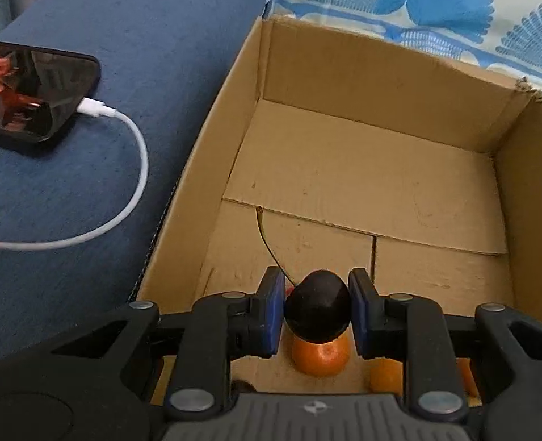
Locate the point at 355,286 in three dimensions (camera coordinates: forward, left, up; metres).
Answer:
(0.131, -0.026, -0.021)

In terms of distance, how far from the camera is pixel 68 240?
0.636ft

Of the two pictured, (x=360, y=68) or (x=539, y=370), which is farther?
(x=360, y=68)

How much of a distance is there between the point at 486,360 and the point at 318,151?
1.078ft

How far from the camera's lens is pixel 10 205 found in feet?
0.649

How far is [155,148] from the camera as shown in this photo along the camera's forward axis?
272mm

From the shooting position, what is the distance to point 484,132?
0.389 meters

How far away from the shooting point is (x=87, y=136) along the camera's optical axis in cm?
23.1

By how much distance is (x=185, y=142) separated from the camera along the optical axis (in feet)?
0.992

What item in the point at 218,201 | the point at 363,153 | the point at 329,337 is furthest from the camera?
the point at 363,153

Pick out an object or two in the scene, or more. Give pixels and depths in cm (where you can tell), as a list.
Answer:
- white charging cable (143, 161)
- blue sofa armrest (104, 33): 28.0 cm
- dark cherry (318, 312): 13.7 cm

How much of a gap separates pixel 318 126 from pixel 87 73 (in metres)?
0.244

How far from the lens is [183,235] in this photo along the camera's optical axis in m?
0.256

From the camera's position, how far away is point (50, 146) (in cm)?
21.0

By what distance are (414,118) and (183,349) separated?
0.379 metres

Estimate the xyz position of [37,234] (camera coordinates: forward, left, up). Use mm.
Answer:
(198, 123, -10)

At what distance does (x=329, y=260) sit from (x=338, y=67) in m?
0.179

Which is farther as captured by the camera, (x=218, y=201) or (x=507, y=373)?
(x=218, y=201)
